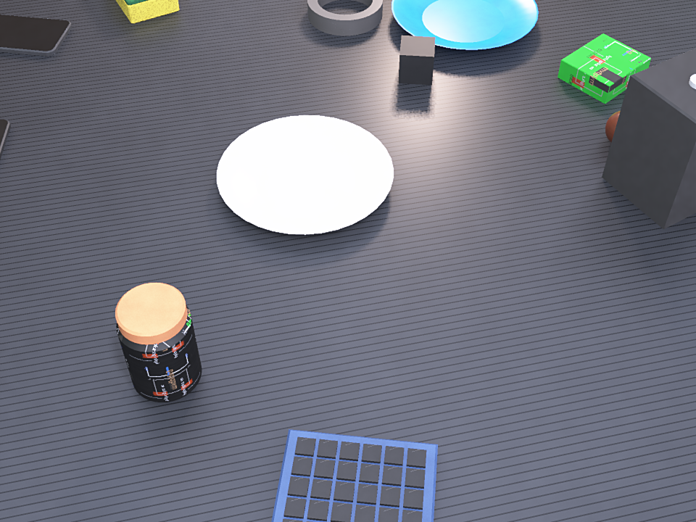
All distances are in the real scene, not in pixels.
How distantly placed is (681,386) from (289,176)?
0.467 metres

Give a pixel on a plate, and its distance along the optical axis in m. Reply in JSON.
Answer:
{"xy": [304, 175], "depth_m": 1.018}

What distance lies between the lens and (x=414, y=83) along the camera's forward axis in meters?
1.138

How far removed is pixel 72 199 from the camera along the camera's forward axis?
39.25 inches

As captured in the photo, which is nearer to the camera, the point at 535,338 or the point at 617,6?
the point at 535,338

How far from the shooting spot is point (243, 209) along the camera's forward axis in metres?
0.964

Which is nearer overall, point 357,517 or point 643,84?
point 357,517

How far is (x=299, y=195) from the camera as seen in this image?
99.5cm

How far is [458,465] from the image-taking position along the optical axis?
77.4cm

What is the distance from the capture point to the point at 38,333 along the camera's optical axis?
2.856 feet

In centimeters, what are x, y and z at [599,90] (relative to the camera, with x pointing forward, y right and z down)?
(110.6, 30.9, -20.9)

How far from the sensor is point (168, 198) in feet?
3.275

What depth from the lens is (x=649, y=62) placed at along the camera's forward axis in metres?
1.133

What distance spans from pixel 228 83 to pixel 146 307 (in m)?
0.463

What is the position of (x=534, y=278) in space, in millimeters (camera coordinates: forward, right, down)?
(919, 191, 17)

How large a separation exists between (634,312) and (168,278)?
0.468 metres

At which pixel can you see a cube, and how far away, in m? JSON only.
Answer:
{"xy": [416, 60], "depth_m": 1.112}

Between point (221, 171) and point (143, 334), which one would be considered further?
point (221, 171)

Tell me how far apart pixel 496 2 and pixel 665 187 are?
0.445 metres
